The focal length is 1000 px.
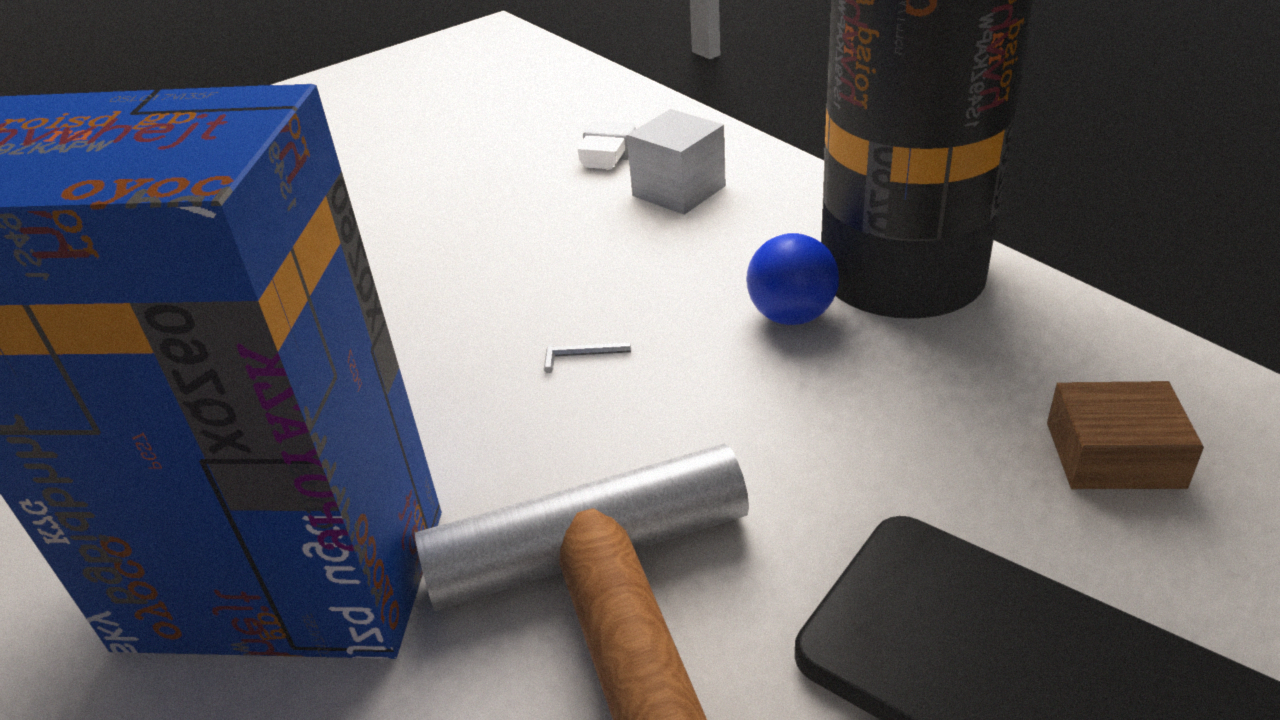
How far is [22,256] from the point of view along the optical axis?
22.8cm

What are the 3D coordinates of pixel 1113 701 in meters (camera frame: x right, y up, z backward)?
(0.133, -0.096, -0.281)

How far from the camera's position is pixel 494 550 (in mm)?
321

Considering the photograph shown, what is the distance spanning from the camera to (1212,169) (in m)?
1.78

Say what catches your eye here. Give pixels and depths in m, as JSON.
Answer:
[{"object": "hammer", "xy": [598, 566], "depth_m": 0.310}, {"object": "hex key", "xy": [582, 351], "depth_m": 0.433}]

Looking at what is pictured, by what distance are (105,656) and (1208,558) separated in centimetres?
36.4

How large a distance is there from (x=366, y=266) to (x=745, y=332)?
19.2 cm

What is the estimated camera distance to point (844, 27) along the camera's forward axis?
1.248 ft

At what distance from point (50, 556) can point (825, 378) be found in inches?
11.08

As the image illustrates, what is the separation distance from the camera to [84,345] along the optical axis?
0.24m

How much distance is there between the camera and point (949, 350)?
0.42 m

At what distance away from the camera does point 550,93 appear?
0.65 meters

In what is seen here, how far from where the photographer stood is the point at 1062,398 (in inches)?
14.19

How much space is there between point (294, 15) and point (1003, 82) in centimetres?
281.0

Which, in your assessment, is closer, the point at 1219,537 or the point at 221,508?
the point at 221,508

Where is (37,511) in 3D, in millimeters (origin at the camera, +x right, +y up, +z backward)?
(-173, -43, -286)

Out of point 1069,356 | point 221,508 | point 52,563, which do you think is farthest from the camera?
point 1069,356

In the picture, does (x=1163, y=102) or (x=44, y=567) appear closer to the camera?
(x=44, y=567)
